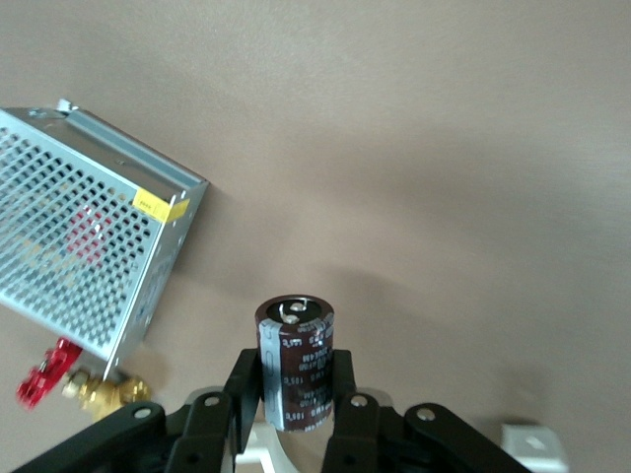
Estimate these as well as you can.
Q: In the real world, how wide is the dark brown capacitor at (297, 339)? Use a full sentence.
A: From the image, the width of the dark brown capacitor at (297, 339) is estimated at 2.7 centimetres.
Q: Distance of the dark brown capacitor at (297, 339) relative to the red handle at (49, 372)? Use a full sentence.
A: Going straight from the red handle at (49, 372) to the dark brown capacitor at (297, 339) covers 19.7 centimetres.
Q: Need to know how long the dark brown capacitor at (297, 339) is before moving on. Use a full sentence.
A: The longest visible dimension of the dark brown capacitor at (297, 339) is 5.3 centimetres.
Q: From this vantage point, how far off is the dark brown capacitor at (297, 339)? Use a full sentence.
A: From where the picture was taken, the dark brown capacitor at (297, 339) is about 13.6 centimetres away.
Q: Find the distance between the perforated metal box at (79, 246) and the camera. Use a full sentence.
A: The estimated depth of the perforated metal box at (79, 246) from the camera is 20.4 centimetres.
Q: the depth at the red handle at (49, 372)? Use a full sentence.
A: The red handle at (49, 372) has a depth from the camera of 23.8 centimetres.
